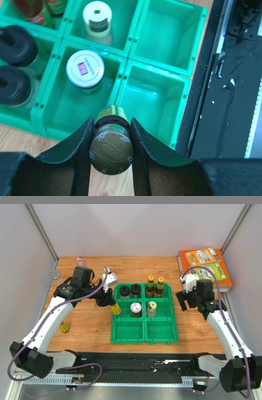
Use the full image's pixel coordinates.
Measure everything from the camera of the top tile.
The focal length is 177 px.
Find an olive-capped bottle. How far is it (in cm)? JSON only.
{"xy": [111, 149], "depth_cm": 10.9}
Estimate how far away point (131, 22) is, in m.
0.322
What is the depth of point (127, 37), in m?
0.318
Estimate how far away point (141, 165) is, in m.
0.089
